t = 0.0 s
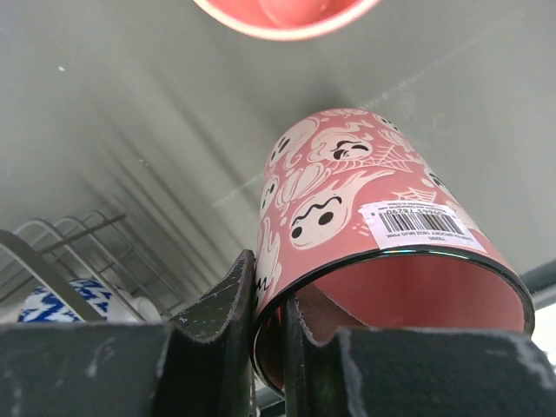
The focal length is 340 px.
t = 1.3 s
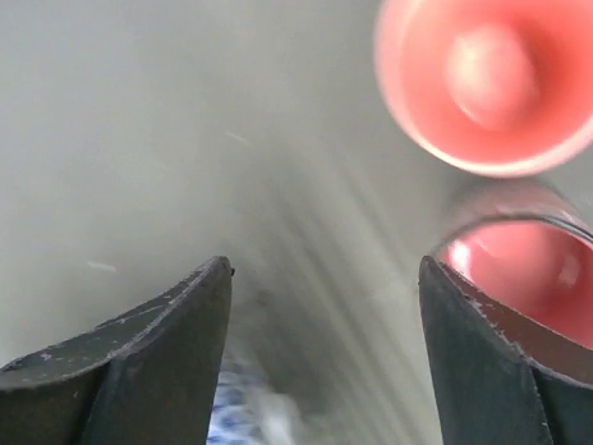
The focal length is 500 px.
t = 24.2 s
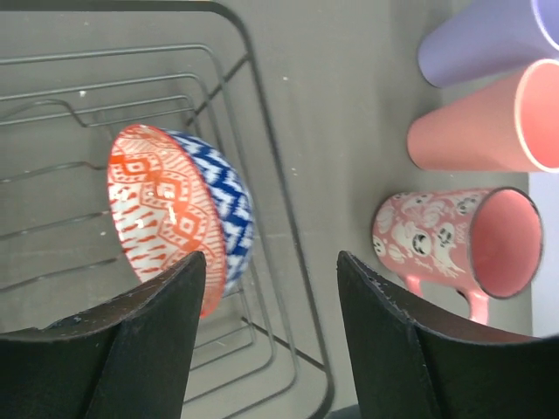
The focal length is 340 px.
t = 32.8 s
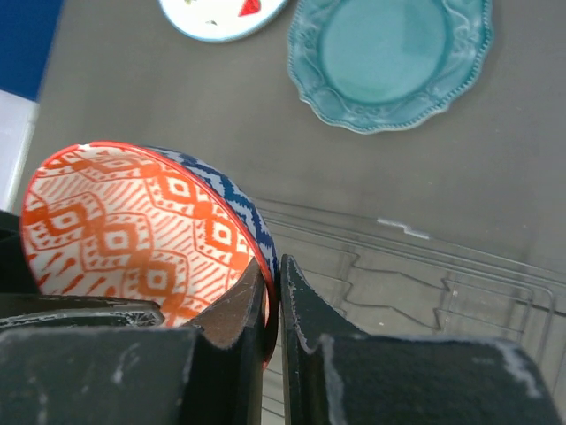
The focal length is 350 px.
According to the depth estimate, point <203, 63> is 449 mm from the camera.
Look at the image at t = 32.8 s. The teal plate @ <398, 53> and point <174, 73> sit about 286 mm from each other.
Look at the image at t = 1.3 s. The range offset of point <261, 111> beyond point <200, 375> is 234 mm.
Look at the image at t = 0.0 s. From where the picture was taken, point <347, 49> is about 221 mm away.
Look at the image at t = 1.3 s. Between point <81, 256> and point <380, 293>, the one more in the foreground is point <380, 293>.
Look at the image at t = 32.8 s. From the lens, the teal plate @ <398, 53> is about 367 mm away.
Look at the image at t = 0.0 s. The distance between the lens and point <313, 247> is 93 mm.
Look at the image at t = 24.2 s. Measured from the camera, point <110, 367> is 63 mm away.
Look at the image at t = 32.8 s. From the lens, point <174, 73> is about 463 mm away.
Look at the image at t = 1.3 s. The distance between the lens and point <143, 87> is 382 mm.
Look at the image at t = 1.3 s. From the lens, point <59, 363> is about 76 mm away.
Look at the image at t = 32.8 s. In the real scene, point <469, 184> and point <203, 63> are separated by 350 mm, point to point.
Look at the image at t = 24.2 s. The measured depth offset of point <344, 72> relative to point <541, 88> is 59 mm.
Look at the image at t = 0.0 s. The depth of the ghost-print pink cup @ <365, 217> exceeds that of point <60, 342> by 61 mm.
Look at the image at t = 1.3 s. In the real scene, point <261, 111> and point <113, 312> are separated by 216 mm, point to point.
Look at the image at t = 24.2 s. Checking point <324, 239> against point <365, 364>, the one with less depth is point <365, 364>.
